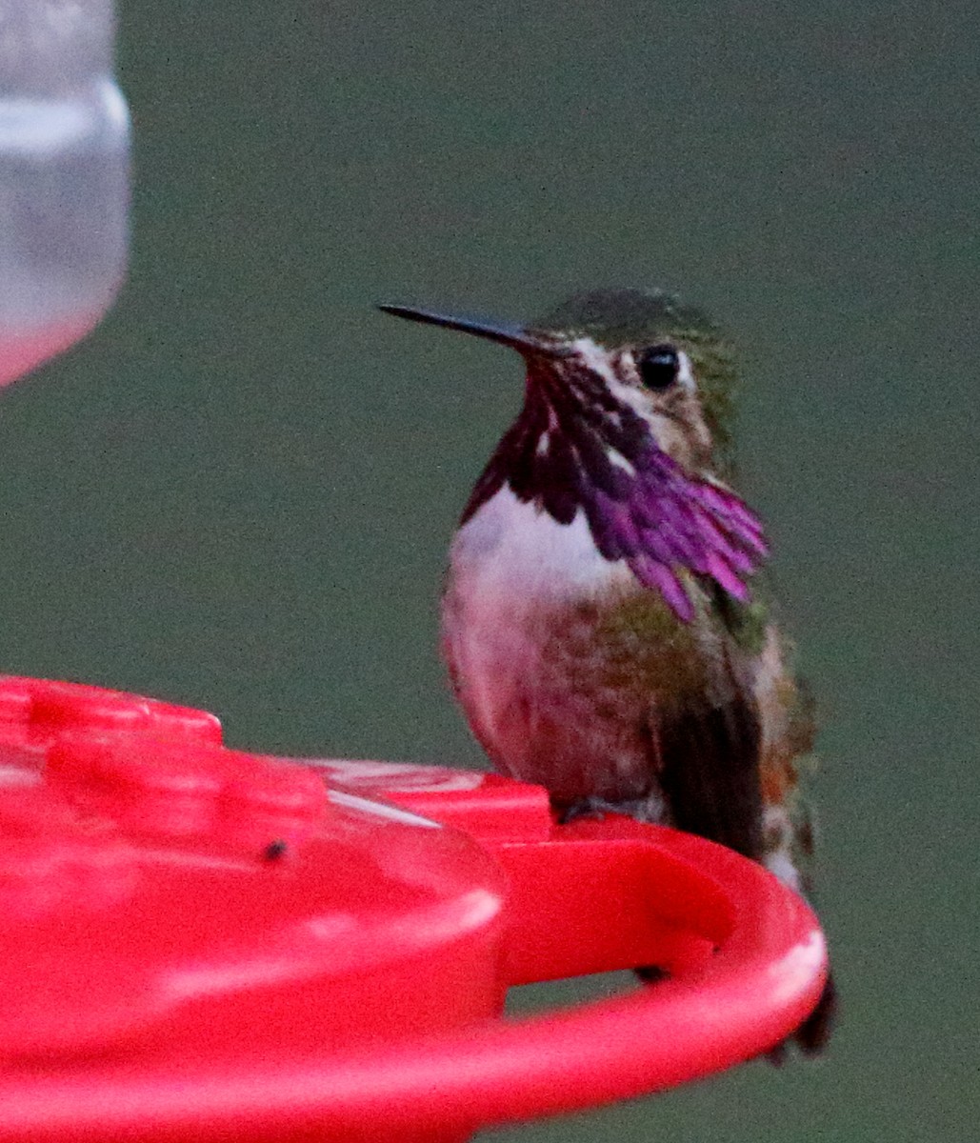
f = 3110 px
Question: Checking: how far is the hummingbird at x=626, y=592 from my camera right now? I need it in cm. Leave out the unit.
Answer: 24.7

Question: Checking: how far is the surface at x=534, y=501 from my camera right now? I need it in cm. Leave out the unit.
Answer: 24.9

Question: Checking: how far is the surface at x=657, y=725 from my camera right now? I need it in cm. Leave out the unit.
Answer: 25.1

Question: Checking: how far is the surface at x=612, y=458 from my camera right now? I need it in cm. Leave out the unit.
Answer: 25.0

